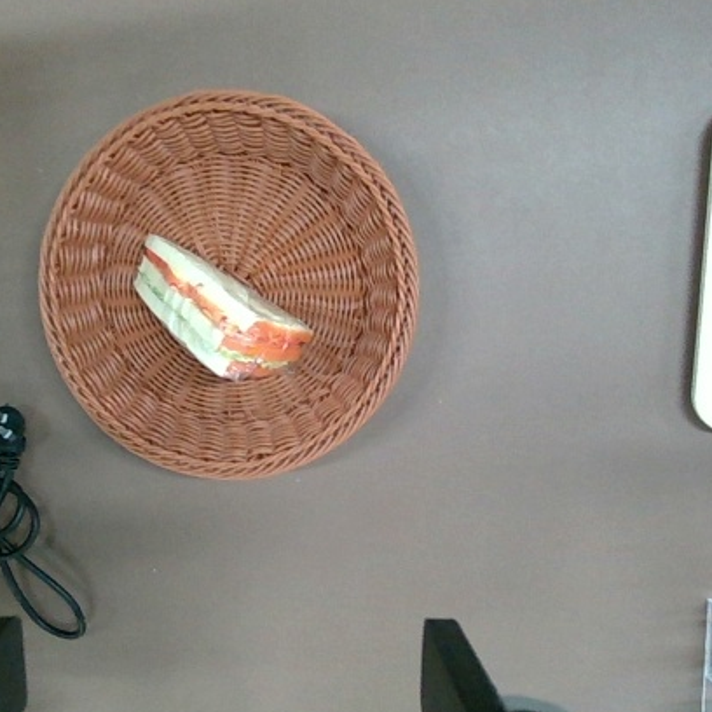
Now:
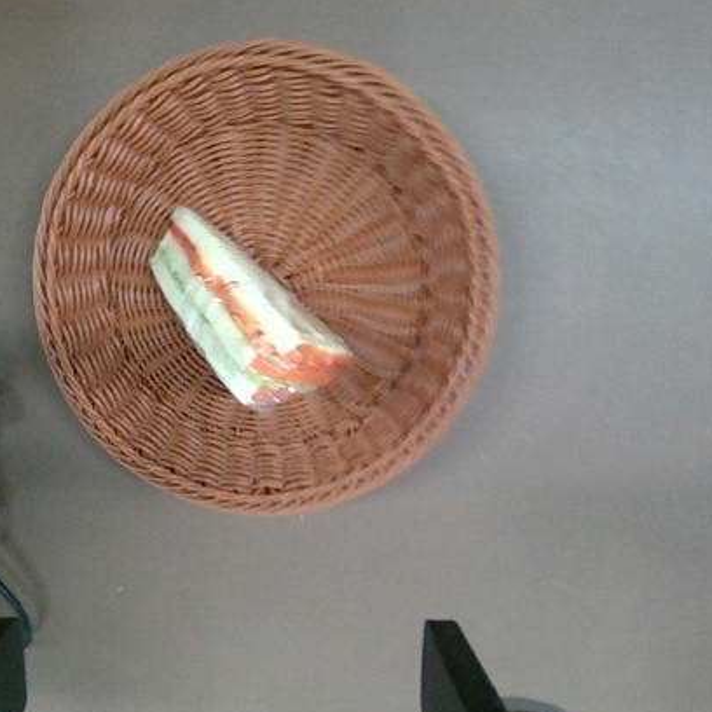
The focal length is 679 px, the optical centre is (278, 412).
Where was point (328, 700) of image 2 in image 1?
[350, 641]
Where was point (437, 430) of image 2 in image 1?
[388, 379]
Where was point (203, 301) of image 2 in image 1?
[178, 304]
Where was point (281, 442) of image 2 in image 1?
[268, 417]
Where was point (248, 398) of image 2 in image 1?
[224, 371]
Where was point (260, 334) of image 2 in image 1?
[225, 318]
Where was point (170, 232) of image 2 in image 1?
[145, 257]
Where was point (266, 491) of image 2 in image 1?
[259, 456]
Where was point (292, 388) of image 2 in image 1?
[262, 362]
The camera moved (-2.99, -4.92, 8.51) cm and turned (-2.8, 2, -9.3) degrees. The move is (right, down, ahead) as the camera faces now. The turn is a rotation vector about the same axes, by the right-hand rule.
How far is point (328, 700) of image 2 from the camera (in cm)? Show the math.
Match in image 1: (350, 641)
Lens distortion: small
With the camera's turn undone = (350, 641) rotated by (2.8, -2, 9.3) degrees = (291, 611)
Parallax in y = 611 - 700 = -89 px
Pixels from centre = 611 - 412 = 199 px
Depth = (focal length × move down - pixels from centre × move ahead) / parallax = (679 × (-4.92) - 199 × 8.51) / (-89) = (-3340.68 - 1693.49) / (-89) = -5034.17 / (-89) = 56.6 cm
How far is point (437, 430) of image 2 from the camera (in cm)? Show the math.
Match in image 1: (388, 379)
Lens distortion: small
With the camera's turn undone = (388, 379) rotated by (2.8, -2, 9.3) degrees = (371, 362)
Parallax in y = 362 - 430 = -68 px
Pixels from centre = 362 - 412 = -50 px
Depth = (focal length × move down - pixels from centre × move ahead) / parallax = (679 × (-4.92) - (-50) × 8.51) / (-68) = (-3340.68 - (-425.5)) / (-68) = -2915.18 / (-68) = 42.9 cm
